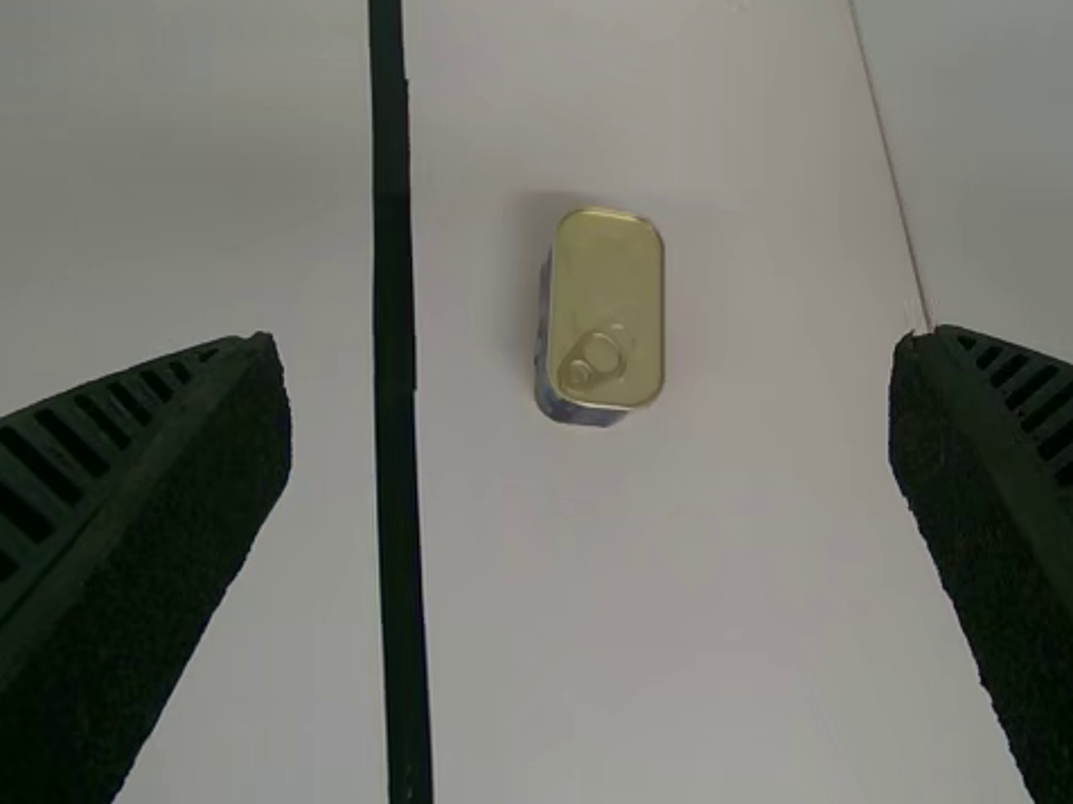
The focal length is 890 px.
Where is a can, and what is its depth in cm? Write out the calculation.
Location: (598, 334)
Edges: (539, 313), (660, 320)
Size in the image = sqrt((660 - 539)^2 + (320 - 313)^2) = 121 px
Actual size ≈ 5.8 cm
Distance = focal length * actual size / size in the image = 890 * 5.8 / 121 = 42.7 cm
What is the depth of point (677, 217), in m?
0.51
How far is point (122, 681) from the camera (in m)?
0.08
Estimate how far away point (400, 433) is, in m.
0.42
